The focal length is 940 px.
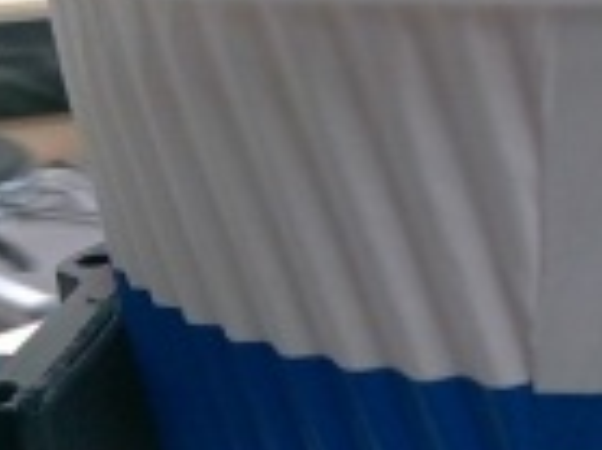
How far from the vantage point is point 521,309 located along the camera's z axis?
54 millimetres

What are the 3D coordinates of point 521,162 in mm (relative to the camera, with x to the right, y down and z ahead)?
(12, -3, 51)

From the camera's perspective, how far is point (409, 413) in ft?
0.19

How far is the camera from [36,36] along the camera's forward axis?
277.9 centimetres

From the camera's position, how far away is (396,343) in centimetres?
5.7

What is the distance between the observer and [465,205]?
5.2 cm

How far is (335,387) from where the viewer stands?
0.06m

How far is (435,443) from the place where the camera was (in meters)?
0.06

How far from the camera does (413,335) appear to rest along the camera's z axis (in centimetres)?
5.6

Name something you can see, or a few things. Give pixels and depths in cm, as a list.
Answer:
- cup (543,391): 5.5 cm

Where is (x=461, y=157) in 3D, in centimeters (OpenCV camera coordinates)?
(0.9, -0.4, 5.1)
